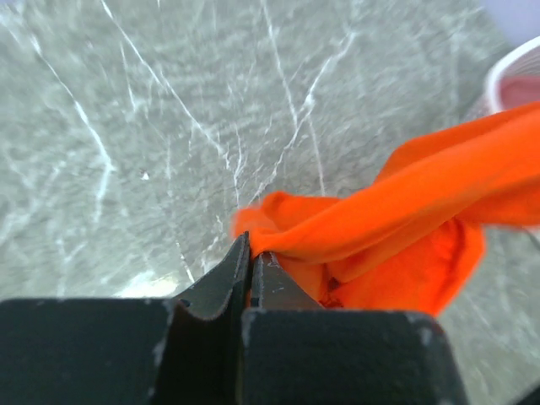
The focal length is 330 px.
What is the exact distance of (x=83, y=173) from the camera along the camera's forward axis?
370 millimetres

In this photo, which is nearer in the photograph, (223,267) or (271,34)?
(223,267)

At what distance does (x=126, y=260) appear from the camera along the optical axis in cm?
35.1

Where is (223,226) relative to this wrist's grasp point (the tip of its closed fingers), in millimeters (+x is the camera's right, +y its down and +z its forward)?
(-46, 7, 227)

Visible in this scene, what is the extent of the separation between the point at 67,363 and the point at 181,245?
0.344 m

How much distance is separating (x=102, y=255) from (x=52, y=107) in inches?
7.46

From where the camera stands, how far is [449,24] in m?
0.521

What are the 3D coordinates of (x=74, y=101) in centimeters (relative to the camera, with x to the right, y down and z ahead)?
(-23.3, -12.3, 39.2)

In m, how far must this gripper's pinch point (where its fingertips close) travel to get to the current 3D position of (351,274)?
0.183

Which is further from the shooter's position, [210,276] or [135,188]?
[135,188]

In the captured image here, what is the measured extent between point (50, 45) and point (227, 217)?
312 mm

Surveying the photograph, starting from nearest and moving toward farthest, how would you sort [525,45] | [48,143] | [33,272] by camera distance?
[33,272]
[48,143]
[525,45]

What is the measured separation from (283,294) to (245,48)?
43.8cm

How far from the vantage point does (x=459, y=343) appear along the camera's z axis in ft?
1.242

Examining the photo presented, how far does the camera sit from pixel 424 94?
0.474 metres

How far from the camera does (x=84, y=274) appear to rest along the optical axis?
0.341 meters

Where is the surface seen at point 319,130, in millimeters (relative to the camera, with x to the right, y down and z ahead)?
(66, -97, 430)

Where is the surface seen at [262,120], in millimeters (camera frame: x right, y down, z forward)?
(-8, -108, 422)

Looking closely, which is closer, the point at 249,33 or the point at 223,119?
the point at 223,119

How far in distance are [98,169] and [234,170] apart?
0.154 metres

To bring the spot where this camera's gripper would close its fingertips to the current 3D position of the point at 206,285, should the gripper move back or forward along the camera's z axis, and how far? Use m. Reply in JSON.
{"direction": "back", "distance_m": 0.060}

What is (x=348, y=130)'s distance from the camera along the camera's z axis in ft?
1.435

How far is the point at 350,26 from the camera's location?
0.489m

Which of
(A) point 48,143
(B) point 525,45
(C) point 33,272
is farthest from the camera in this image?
(B) point 525,45

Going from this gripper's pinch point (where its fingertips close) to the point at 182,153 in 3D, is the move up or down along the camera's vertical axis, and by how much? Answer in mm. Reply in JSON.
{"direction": "up", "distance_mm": 79}

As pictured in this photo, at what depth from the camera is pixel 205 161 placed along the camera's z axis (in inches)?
15.56

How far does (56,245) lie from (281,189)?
0.253 m
